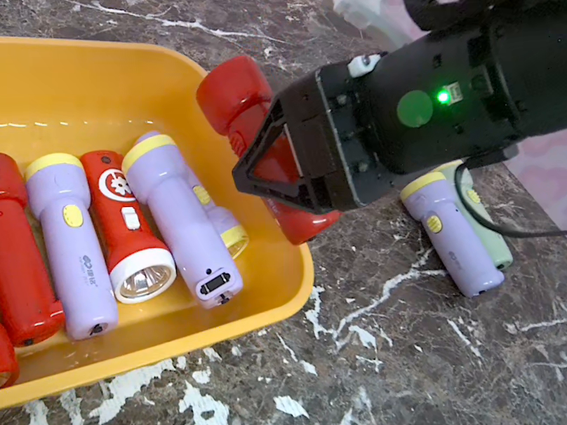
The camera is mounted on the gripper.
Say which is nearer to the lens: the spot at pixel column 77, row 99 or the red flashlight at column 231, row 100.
The red flashlight at column 231, row 100 is closer.
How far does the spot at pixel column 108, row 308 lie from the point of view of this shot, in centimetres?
Roughly 27.7 cm from the viewpoint.
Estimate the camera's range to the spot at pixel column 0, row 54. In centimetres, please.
Estimated at 31.3 cm.
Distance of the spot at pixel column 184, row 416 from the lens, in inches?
It's 11.9 in away.
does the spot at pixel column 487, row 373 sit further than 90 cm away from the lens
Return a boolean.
false
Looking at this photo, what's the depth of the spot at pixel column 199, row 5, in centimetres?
It's 62.1 cm away.
